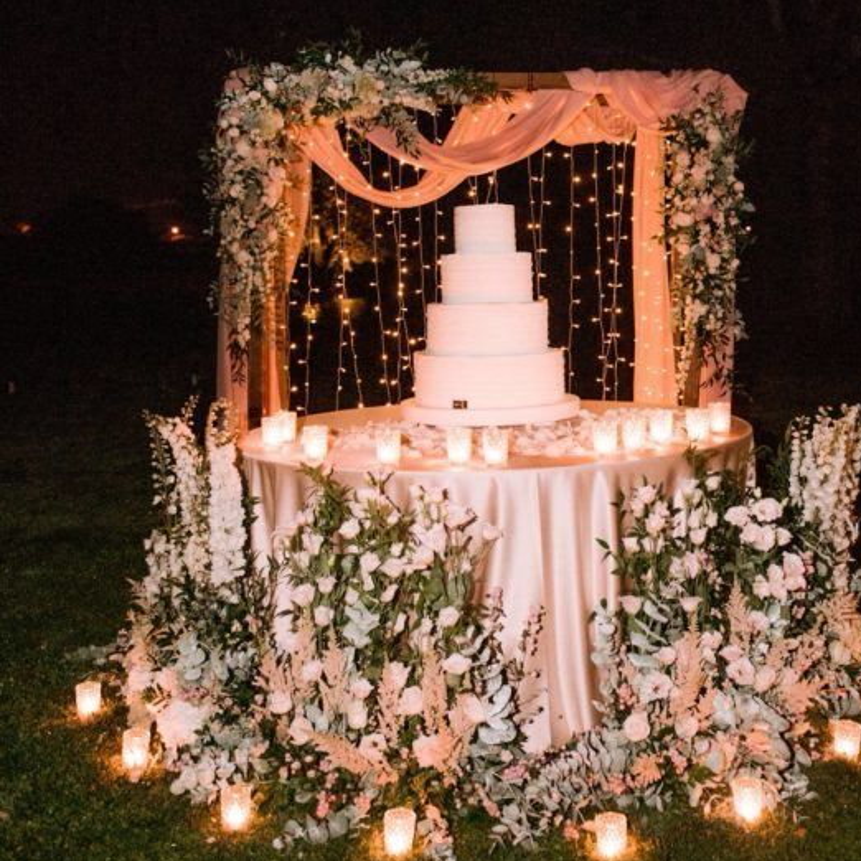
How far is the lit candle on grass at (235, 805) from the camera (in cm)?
448.8
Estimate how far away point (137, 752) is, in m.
4.957
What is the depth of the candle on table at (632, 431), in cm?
558.2
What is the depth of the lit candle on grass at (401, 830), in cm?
425.0
